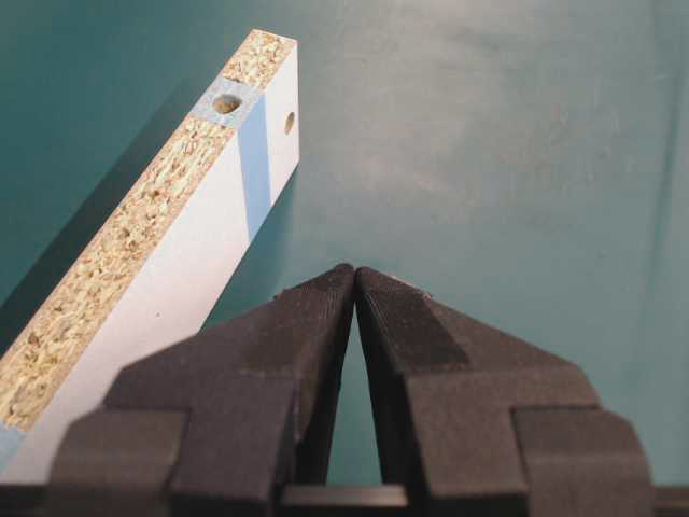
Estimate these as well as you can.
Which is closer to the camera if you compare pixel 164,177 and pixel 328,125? Pixel 164,177
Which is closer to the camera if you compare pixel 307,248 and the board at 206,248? The board at 206,248
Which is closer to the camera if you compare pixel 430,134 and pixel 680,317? Pixel 680,317
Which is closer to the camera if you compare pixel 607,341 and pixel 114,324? Pixel 114,324
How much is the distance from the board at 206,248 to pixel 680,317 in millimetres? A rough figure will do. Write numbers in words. One hundred twenty-nine millimetres
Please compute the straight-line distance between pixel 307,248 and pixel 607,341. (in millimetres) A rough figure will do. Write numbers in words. Ninety-two millimetres
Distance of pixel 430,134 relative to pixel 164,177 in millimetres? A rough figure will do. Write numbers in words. One hundred five millimetres
